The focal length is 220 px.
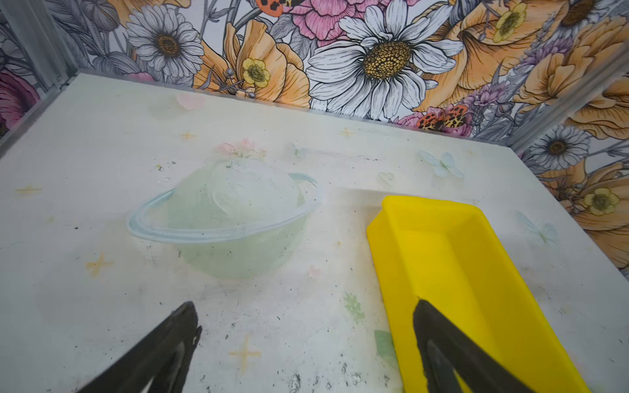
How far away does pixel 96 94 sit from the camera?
1.266 feet

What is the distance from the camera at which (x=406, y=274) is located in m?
0.26

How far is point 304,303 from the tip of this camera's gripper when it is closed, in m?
0.20

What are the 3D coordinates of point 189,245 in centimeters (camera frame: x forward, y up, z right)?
(28.0, -6.6, -15.0)

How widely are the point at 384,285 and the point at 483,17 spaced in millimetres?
520

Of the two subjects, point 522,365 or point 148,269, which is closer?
point 148,269

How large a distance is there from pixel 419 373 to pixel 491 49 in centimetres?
60.5

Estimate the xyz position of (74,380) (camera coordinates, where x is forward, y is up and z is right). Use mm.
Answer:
(192, -156, -203)

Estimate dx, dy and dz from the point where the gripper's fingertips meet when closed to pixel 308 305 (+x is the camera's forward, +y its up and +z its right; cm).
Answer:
(18.2, -8.4, 0.1)

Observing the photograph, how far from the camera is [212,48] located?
43.8 centimetres

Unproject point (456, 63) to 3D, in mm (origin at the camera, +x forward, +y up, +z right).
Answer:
(500, 268, 337)

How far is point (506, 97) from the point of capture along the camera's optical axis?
0.58 meters

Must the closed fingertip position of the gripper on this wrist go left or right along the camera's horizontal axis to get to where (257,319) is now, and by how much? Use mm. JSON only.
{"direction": "left", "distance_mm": 57}

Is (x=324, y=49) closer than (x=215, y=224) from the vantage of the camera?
No

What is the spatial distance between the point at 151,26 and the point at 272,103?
24.7 cm

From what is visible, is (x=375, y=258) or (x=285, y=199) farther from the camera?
(x=285, y=199)

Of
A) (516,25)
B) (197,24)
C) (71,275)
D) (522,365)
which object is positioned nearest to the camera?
(71,275)

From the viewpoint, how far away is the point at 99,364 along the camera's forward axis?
0.20m

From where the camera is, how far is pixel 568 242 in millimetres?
486

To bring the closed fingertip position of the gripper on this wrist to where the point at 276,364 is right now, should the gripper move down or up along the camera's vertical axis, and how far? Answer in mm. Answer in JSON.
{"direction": "down", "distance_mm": 123}

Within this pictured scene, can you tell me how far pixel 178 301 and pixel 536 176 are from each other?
932mm

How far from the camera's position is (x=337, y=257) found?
0.32m

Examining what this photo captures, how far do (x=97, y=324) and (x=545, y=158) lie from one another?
1004 millimetres

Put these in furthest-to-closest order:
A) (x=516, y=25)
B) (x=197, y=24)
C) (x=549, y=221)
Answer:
1. (x=549, y=221)
2. (x=516, y=25)
3. (x=197, y=24)

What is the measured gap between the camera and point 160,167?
33.5cm

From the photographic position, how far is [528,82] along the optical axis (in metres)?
0.55

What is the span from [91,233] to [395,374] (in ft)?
1.28
